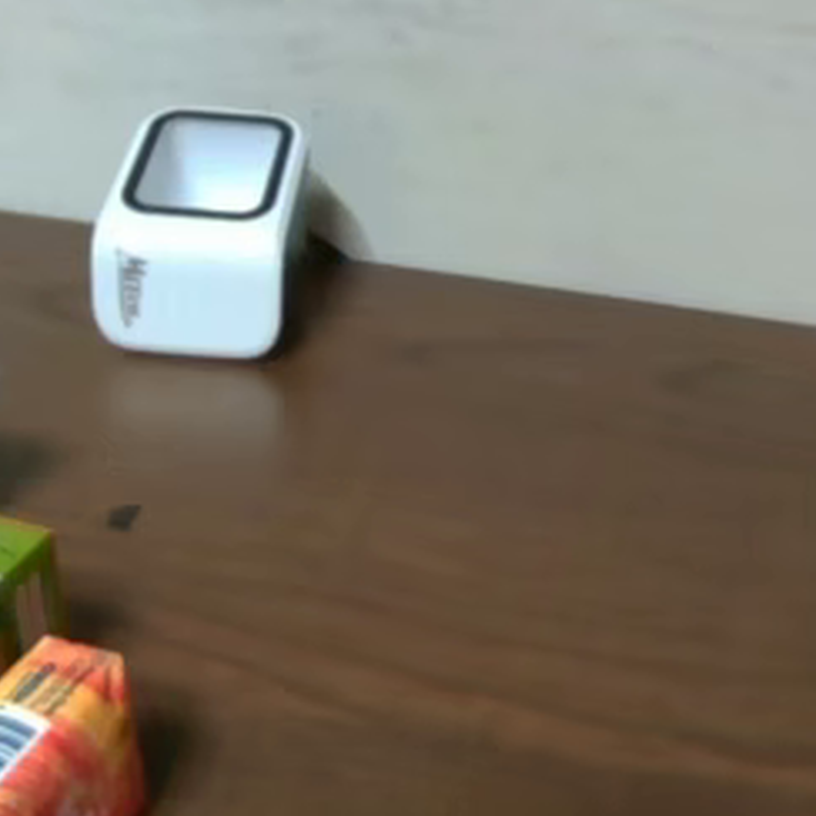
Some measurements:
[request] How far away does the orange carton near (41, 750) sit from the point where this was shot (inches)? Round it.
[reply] 9 inches
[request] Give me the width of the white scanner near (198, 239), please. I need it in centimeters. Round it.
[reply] 9 centimeters
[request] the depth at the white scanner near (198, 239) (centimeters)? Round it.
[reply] 49 centimeters
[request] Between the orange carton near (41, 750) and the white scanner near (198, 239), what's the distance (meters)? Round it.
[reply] 0.29 meters
